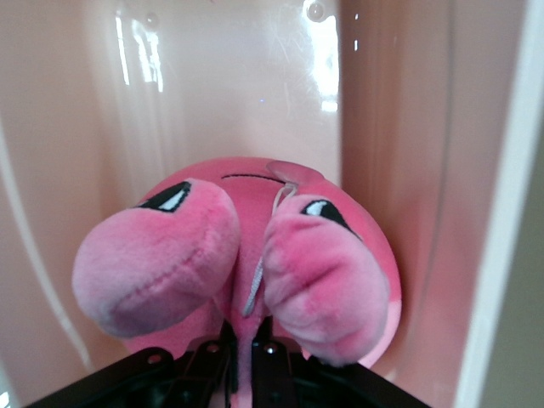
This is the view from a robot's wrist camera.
what is distance of the wall at x=493, y=213 to the camera
Measure in cm.
Somewhere near 13.7 cm.
Is pixel x=159, y=365 nearer than 8 cm to the camera or not?
no
What's the z-distance of pixel x=334, y=301 from the camera, in cm?
The camera is 9.7 cm from pixel x=334, y=301.
Depth check: which is nearer the camera, pixel x=238, y=290 or pixel x=376, y=173?
Pixel x=238, y=290 is nearer.
Pixel x=145, y=112 is it farther from camera than pixel x=494, y=104?
yes
I want to know how far pixel x=456, y=159 is from the camera. Measure in cm.
16.2 cm.
What is the Euclidean distance between the wall at x=493, y=213 and pixel x=456, y=159, in cm?
It's about 3.6 cm.
